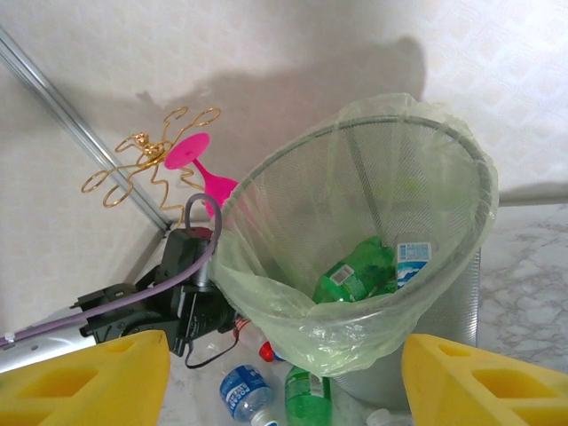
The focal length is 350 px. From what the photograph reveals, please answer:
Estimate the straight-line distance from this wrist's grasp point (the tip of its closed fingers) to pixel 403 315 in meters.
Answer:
0.165

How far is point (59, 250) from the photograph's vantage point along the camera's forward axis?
0.767 m

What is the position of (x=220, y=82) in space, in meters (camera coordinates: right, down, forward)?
(-0.108, -0.229, 0.597)

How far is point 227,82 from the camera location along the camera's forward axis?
0.593 meters

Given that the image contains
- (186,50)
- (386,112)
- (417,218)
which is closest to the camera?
(386,112)

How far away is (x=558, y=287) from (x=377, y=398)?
0.944 ft

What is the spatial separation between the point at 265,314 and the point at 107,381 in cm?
19.7

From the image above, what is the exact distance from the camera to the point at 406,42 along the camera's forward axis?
0.462m

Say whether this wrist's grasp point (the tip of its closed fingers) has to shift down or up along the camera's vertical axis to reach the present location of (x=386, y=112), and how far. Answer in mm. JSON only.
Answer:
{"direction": "up", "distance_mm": 151}

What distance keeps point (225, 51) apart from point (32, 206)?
1.716 ft

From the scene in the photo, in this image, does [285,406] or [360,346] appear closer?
[360,346]

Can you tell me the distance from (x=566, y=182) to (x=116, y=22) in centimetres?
77.0

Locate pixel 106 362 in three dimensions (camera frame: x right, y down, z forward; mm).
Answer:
(-37, 31, 72)

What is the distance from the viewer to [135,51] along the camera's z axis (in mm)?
603

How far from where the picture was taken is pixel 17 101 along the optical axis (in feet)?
2.324

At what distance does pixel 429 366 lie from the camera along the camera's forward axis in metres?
0.077

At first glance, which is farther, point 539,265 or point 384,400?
point 539,265

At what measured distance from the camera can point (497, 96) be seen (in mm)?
480

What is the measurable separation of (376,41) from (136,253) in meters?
0.785

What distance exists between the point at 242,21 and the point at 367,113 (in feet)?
0.825

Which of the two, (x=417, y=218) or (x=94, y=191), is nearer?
(x=417, y=218)

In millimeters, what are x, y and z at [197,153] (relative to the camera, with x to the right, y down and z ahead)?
(-117, -85, 474)

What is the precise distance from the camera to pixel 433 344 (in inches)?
3.20

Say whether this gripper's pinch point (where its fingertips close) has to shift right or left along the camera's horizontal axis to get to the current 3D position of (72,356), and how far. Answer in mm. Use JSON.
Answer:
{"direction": "left", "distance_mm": 46}

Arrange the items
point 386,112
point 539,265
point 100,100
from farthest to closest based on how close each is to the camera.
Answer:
1. point 100,100
2. point 539,265
3. point 386,112

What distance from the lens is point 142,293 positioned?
0.328m

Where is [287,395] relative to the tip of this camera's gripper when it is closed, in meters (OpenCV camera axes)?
(0.005, 0.199, 0.361)
